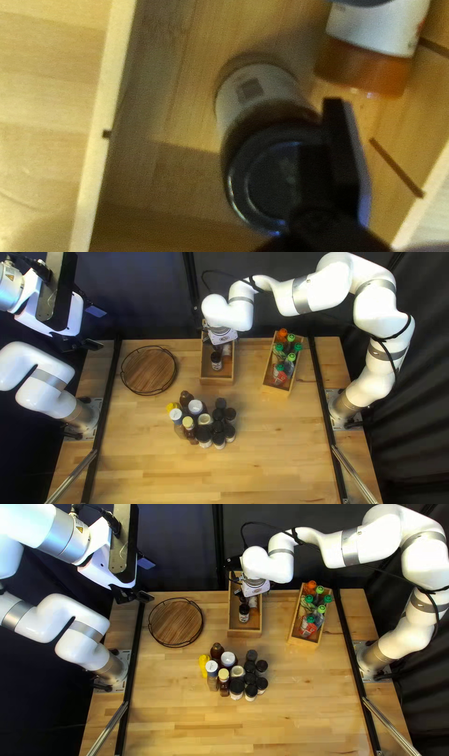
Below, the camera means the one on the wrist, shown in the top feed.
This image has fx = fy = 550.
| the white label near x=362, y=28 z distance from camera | 238 mm |
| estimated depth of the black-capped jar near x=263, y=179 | 184 mm |
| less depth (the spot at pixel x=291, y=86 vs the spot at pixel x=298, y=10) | the spot at pixel x=291, y=86 |
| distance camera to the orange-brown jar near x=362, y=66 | 240 mm |
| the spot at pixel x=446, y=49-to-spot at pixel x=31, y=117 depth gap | 58 mm |
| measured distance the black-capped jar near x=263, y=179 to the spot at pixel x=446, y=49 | 112 mm |
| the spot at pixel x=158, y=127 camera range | 290 mm |
